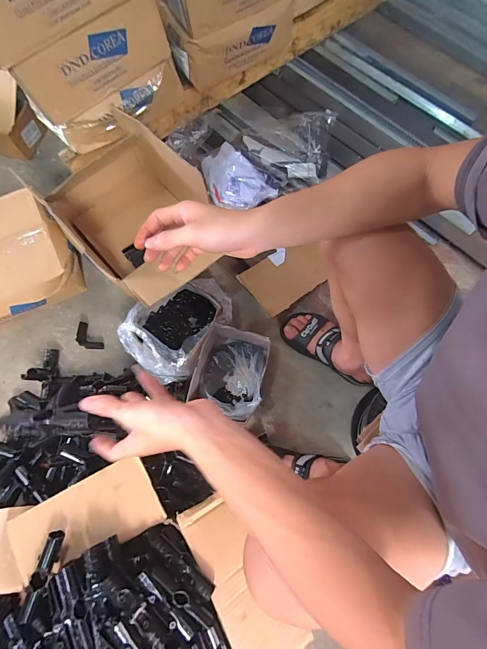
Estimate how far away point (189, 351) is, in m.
0.740
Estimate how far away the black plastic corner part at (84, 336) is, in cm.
83.9
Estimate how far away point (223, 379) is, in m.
0.715
